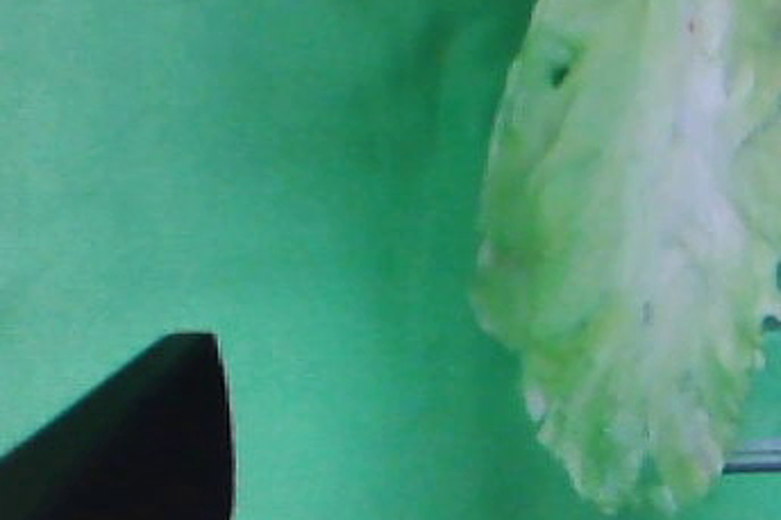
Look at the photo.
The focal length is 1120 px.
is the lettuce on the gripper's right side
Answer yes or no.

yes

How far vertically does the lettuce sit from the gripper's forward line, in the gripper's own frame (cm)? Reply in plain English.

To bring the jaws onto the lettuce vertically in the wrist view, the gripper should travel 0.4 cm up.

What is the forward (approach-axis) distance from the jaw tips to the lettuce (cm)? Reply in plain English.

Along the gripper's pointing direction, the lettuce lies ahead of the fingertips by 5.7 cm.

